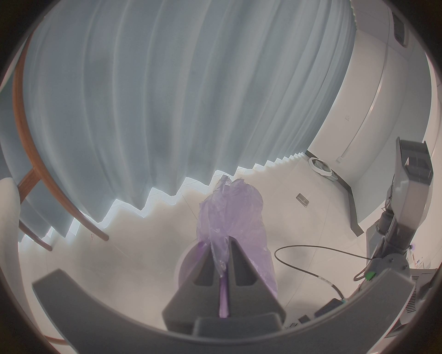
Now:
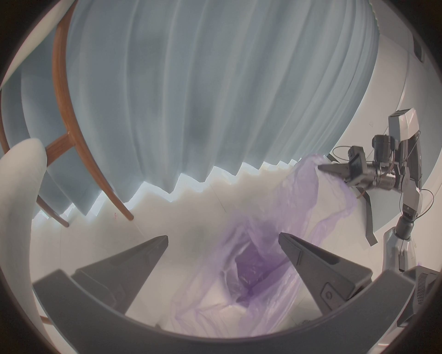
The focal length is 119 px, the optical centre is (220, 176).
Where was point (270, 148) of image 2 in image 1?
[242, 153]
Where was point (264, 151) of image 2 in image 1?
[236, 156]
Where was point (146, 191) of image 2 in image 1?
[119, 208]
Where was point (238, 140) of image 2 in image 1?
[206, 150]
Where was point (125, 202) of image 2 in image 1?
[99, 222]
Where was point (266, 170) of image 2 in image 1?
[242, 174]
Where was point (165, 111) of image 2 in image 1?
[119, 132]
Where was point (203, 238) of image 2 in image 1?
[178, 252]
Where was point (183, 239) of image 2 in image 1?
[158, 255]
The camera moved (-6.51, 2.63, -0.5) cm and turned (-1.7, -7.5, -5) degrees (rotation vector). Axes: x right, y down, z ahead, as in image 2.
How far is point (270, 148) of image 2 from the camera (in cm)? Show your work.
Same point in image 1: (242, 153)
Lens distortion: small
Without the rotation = (242, 153) rotated by (1.7, 7.5, 5) degrees = (261, 151)
Shift in x = 261 - 270 = -9 px, too small to triangulate
Estimated depth ~ 65.9 cm
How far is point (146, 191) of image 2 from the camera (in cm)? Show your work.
Same point in image 1: (119, 208)
Lens distortion: too large to triangulate
Estimated depth ~ 48.9 cm
